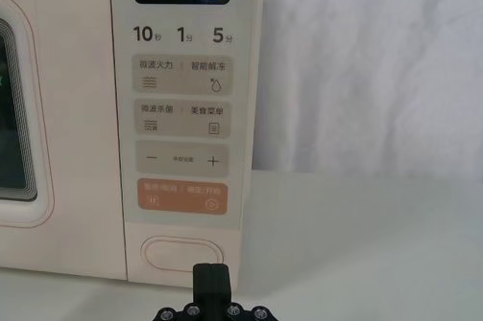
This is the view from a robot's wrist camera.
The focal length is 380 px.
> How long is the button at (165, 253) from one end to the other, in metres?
0.058 m
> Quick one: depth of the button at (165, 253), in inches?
10.6 in
